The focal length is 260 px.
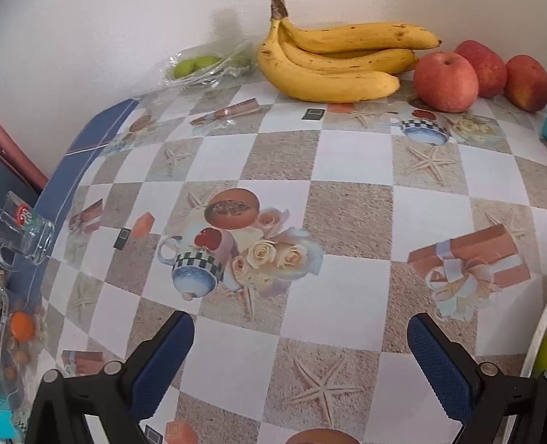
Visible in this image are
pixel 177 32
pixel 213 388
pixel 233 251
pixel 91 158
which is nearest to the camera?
pixel 213 388

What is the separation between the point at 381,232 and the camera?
0.561 ft

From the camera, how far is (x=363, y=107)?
0.794 feet

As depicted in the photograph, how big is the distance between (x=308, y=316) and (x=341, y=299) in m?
0.024

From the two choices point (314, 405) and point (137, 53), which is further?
point (137, 53)

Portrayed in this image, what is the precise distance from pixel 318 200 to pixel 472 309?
5.53 inches

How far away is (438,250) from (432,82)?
0.170m

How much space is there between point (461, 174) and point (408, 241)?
0.084m

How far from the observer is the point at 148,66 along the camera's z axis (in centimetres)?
41.8

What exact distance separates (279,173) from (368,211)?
0.084 metres

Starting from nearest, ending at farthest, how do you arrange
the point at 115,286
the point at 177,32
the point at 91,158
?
the point at 115,286
the point at 177,32
the point at 91,158

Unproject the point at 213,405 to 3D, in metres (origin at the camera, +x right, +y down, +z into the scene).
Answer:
(-0.045, 0.125, 0.142)

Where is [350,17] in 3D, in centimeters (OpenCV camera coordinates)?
(9.8, -29.3, 26.9)

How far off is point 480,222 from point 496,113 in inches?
6.77

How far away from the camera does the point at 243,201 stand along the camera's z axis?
0.723 ft

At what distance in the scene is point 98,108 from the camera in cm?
53.2

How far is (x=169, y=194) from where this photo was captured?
0.255m

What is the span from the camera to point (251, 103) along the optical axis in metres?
0.301

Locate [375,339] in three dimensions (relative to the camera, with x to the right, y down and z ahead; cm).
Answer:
(6.2, 7.3, 13.9)

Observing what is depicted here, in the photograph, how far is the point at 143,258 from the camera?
225 mm

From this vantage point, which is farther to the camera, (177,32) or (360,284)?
(177,32)

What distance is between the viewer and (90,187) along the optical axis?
321mm

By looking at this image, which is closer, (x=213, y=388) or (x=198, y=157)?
(x=213, y=388)
